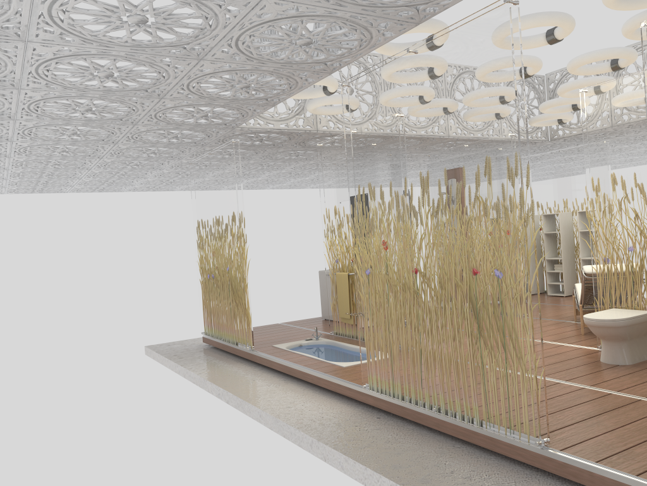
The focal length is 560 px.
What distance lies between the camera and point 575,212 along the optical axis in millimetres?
9893

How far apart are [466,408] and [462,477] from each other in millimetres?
507

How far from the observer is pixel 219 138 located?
25.3 feet

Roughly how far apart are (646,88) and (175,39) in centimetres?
328

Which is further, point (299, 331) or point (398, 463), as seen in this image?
point (299, 331)

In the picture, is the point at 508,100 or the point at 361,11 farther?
the point at 361,11

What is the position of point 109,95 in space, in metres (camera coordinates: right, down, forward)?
(-2.01, -1.39, 5.27)

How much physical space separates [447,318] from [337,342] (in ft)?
11.0

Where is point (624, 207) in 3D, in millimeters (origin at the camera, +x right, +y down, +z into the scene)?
(2828, -329, 5263)

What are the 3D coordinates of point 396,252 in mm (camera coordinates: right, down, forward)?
(552, 69, 4241)

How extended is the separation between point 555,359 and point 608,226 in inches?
54.4

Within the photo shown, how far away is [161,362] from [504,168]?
20.1ft

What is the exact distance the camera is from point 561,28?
5.07 m

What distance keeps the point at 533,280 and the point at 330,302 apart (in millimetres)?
4503

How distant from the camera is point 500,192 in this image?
3.34 metres

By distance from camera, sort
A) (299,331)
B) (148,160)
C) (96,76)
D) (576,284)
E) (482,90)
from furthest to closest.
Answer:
(148,160) > (299,331) > (576,284) > (96,76) > (482,90)

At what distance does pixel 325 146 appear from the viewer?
742 centimetres

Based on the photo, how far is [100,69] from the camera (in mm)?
4543

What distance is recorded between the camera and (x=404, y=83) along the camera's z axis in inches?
159

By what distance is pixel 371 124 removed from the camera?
4.41 metres

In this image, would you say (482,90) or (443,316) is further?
(443,316)

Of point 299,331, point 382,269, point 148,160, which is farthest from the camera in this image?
point 148,160

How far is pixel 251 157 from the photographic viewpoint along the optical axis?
965 centimetres
